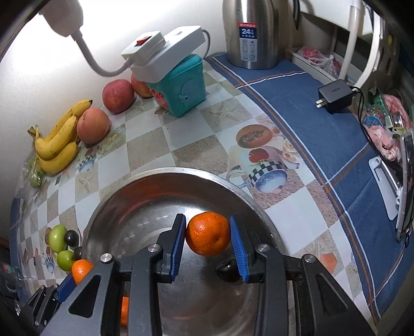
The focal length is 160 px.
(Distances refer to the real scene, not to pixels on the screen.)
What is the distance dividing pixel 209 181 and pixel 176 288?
0.126 m

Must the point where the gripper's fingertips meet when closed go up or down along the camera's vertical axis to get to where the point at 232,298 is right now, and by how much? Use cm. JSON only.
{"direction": "down", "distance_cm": 9.3}

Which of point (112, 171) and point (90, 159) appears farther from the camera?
point (90, 159)

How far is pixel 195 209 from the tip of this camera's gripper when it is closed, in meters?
0.050

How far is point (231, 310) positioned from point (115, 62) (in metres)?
0.495

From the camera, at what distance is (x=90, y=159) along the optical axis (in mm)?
245

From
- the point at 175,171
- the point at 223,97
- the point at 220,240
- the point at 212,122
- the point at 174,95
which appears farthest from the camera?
the point at 223,97

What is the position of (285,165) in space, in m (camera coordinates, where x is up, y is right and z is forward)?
(0.016, 0.100, 0.183)

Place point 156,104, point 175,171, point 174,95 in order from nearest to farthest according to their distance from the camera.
point 175,171 < point 174,95 < point 156,104

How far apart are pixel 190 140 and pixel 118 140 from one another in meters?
0.141

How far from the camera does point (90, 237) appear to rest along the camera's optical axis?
153 mm

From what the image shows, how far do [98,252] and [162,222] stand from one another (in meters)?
0.102

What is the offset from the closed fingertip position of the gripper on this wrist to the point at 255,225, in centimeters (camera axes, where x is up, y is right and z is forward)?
(-0.8, 4.5, 1.0)

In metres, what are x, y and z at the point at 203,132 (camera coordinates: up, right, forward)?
(0.065, -0.004, 0.224)

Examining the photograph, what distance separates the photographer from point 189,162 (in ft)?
0.673

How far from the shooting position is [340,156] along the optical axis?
175 mm

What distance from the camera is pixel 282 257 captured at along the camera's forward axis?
6.7cm

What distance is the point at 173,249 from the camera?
0.255ft

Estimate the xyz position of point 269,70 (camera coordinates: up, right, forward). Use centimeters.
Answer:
(24.5, 14.6, 28.2)

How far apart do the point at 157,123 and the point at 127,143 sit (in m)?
0.062

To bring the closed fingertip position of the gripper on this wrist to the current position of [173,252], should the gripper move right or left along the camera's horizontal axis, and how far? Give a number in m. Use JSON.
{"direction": "left", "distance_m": 0.018}

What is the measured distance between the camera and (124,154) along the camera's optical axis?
0.232m

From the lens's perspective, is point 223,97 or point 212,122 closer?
point 212,122

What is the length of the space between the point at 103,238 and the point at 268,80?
0.396 m

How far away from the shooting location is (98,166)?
23.4 centimetres

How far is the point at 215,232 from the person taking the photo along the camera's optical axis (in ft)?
0.362

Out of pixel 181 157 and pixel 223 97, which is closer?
pixel 181 157
